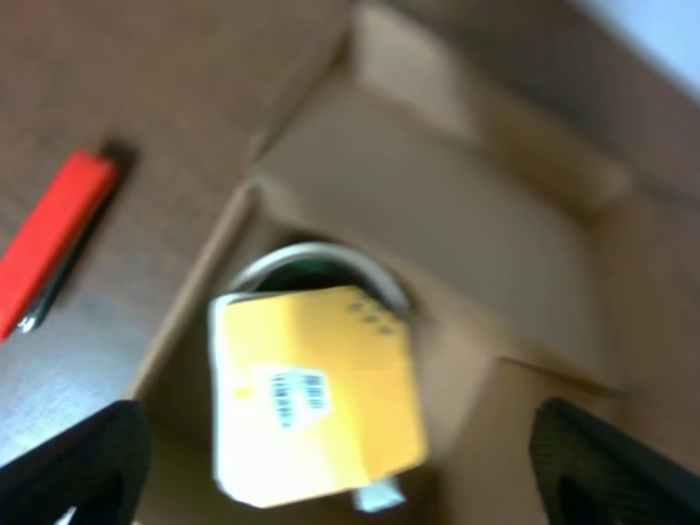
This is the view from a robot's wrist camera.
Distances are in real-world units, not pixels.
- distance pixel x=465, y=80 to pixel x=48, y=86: 24.7cm
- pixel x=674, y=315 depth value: 34.9cm
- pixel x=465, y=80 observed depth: 29.7cm
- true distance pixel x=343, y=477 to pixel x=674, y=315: 29.1cm
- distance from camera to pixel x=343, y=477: 19.2cm
